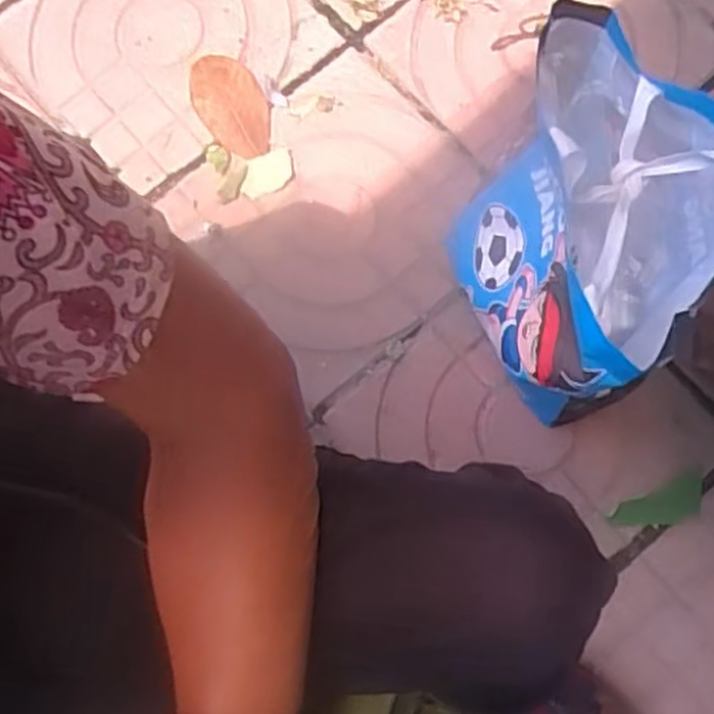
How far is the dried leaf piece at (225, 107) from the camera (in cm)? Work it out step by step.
Edges: (201, 57), (262, 155)
Real size ≈ 12.8 cm
Size in pixels = √((262 - 201)² + (155 - 57)²) = 115 px
Focal length ≈ 810 px
Depth = focal length · real size / size in pixels = 810 · 12.8 / 115 = 90.2 cm
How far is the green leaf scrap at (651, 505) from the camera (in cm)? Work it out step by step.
Edges: (609, 524), (702, 480)
Real size ≈ 10.3 cm
Size in pixels = √((702 - 609)² + (524 - 480)²) = 103 px
Depth = focal length · real size / size in pixels = 810 · 10.3 / 103 = 81.0 cm
